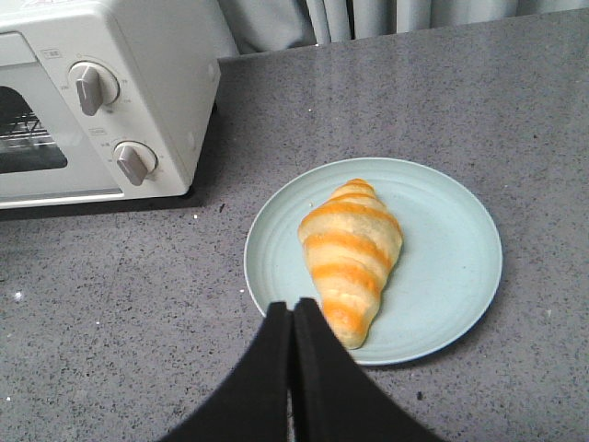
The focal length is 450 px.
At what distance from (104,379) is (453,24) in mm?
595

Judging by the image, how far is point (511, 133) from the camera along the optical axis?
1.481 feet

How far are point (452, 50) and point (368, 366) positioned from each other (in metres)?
0.423

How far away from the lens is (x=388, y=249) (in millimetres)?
344

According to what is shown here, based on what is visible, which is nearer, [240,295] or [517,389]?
[517,389]

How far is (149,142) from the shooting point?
378 mm

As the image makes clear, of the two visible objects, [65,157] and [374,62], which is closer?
[65,157]

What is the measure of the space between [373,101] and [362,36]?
0.552ft

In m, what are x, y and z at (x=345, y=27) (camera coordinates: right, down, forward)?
(0.066, -0.256, 0.630)

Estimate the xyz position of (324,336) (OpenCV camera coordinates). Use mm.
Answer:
(5, 26, 92)

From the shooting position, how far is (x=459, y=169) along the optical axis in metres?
0.430

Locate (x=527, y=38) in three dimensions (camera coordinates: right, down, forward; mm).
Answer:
(282, -212, 557)

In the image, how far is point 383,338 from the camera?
12.86 inches

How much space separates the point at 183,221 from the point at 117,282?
82 millimetres

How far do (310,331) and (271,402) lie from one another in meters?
0.025

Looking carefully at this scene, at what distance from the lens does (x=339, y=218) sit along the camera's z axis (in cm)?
34.6

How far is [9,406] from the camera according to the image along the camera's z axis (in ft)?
1.115

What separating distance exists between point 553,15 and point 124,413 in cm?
65.4

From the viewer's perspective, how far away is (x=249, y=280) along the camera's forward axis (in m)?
0.353

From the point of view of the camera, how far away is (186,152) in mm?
424

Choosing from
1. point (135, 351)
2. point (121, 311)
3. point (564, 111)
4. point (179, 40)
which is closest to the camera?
point (135, 351)

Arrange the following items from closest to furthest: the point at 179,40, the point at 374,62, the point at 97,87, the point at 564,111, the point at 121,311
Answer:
the point at 97,87, the point at 121,311, the point at 179,40, the point at 564,111, the point at 374,62

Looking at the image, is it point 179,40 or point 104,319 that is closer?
point 104,319
